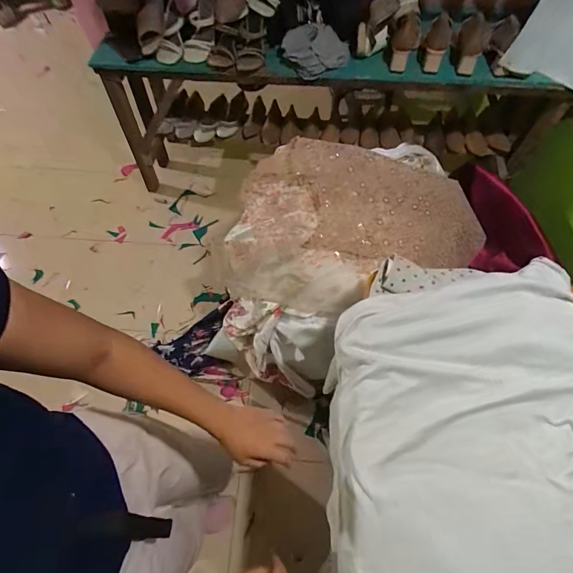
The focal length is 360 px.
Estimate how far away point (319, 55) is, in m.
1.07
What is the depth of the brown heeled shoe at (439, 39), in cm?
110.3
